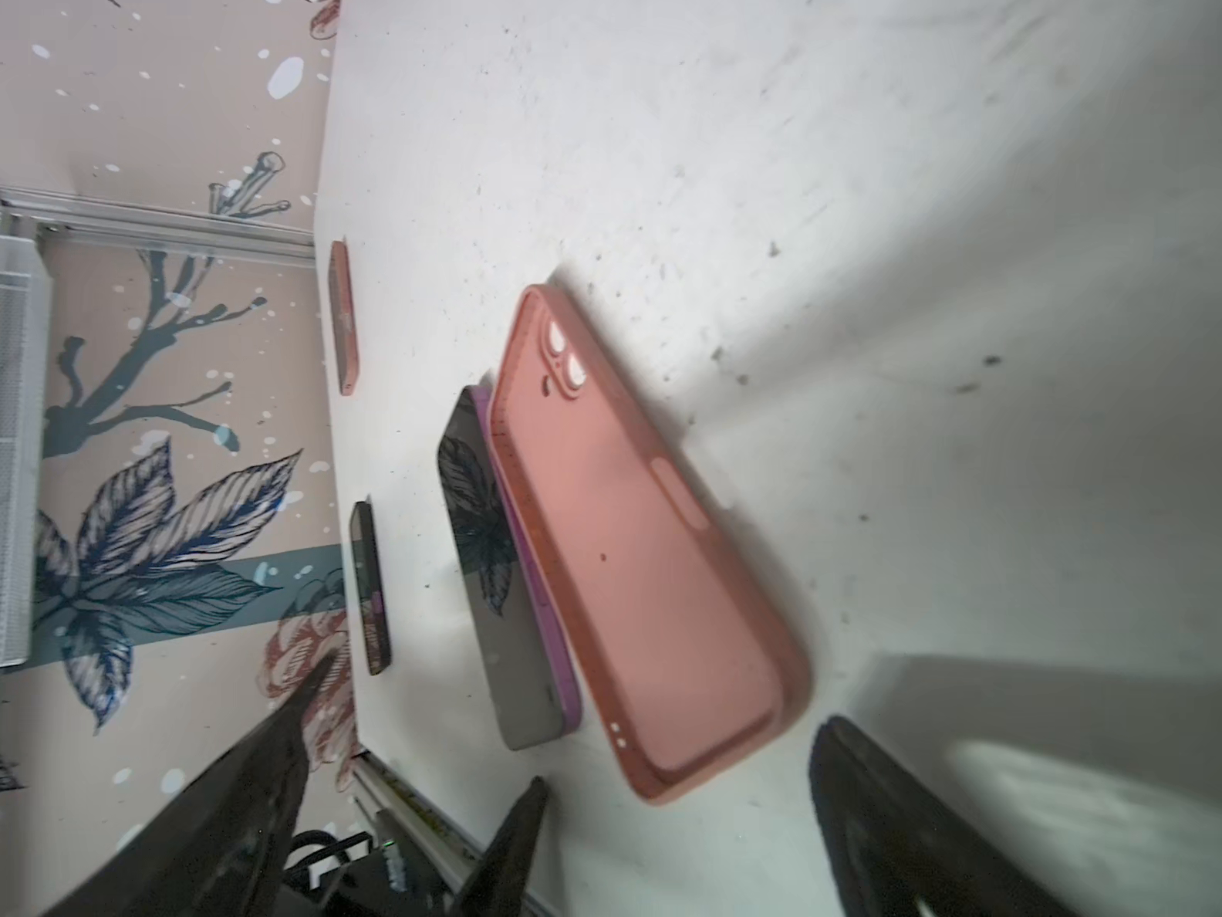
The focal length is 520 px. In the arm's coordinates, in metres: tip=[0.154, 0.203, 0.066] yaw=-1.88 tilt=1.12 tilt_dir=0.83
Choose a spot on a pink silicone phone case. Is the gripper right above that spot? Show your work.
Pink silicone phone case: pixel (693, 661)
Spot straight below the gripper: (753, 672)
Error right in the image ≈ -0.019 m
Error up in the image ≈ -0.005 m (measured in the arm's xy plane; from this camera angle, the point appears above the landing spot)
Image right, in the arm's axes = (cos(yaw), sin(yaw)) = (cos(-1.88), sin(-1.88)) = (-0.304, -0.953)
Image up, in the arm's axes = (-sin(yaw), cos(yaw)) = (0.953, -0.304)
Move = error right * image right + error up * image up = -0.019 * (-0.304, -0.953) + (-0.005) * (0.953, -0.304) = (0.001, 0.020) m
Target = tip + move = (0.154, 0.203) + (0.001, 0.020) = (0.155, 0.223) m
Length of the move = sqrt(0.001^2 + 0.020^2) = 0.02002 m
Lined up (within 0.02 m)? 0.02002 >= 0.02, so no
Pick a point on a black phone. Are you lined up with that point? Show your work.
Black phone: pixel (363, 532)
Spot straight below the gripper: (753, 672)
Error right in the image ≈ -0.442 m
Error up in the image ≈ -0.059 m (measured in the arm's xy plane; from this camera angle, the point appears above the landing spot)
Image right, in the arm's axes = (cos(yaw), sin(yaw)) = (cos(-1.88), sin(-1.88)) = (-0.304, -0.953)
Image up, in the arm's axes = (-sin(yaw), cos(yaw)) = (0.953, -0.304)
Move = error right * image right + error up * image up = -0.442 * (-0.304, -0.953) + (-0.059) * (0.953, -0.304) = (0.078, 0.439) m
Target = tip + move = (0.154, 0.203) + (0.078, 0.439) = (0.232, 0.642) m
Length of the move = sqrt(0.078^2 + 0.439^2) = 0.446 m
Lined up (within 0.02 m)? 0.446 >= 0.02, so no
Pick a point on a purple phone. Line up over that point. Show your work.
Purple phone: pixel (569, 706)
Spot straight below the gripper: (753, 672)
Error right in the image ≈ -0.082 m
Error up in the image ≈ -0.048 m
Image right, in the arm's axes = (cos(yaw), sin(yaw)) = (cos(-1.88), sin(-1.88)) = (-0.304, -0.953)
Image up, in the arm's axes = (-sin(yaw), cos(yaw)) = (0.953, -0.304)
Move = error right * image right + error up * image up = -0.082 * (-0.304, -0.953) + (-0.048) * (0.953, -0.304) = (-0.021, 0.093) m
Target = tip + move = (0.154, 0.203) + (-0.021, 0.093) = (0.133, 0.296) m
Length of the move = sqrt((-0.021)^2 + 0.093^2) = 0.095 m
Lined up before the move (within 0.02 m)? 0.095 >= 0.02, so no
